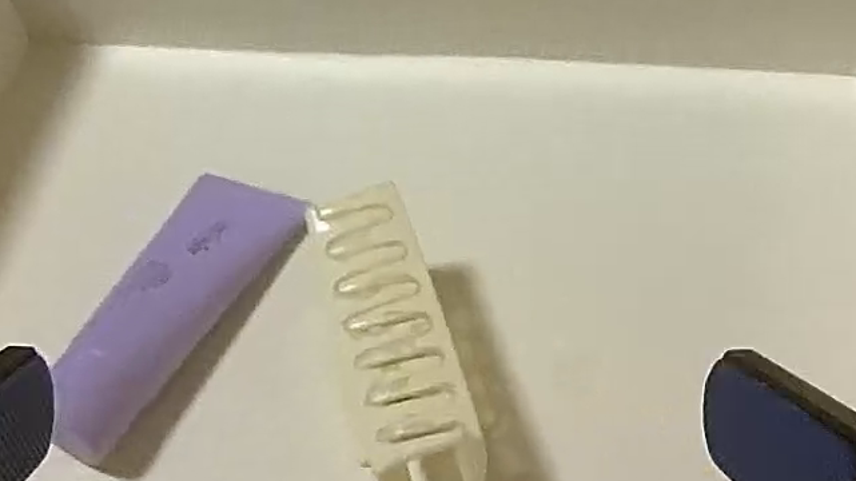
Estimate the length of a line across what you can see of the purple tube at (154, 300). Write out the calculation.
Actual size ~ 3.1 cm
Endpoints: (124, 274), (200, 340)
Size in the image = sqrt((200 - 124)**2 + (340 - 274)**2) = 101 px
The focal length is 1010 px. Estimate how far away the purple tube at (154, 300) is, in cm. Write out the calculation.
Distance = focal length * actual size / size in the image = 1010 * 3.1 / 101 = 31.0 cm
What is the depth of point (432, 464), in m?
0.254
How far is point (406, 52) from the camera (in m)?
0.370
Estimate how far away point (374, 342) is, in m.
0.249
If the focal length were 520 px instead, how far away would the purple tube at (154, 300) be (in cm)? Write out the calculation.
Distance = focal length * actual size / size in the image = 520 * 3.1 / 101 = 16.0 cm
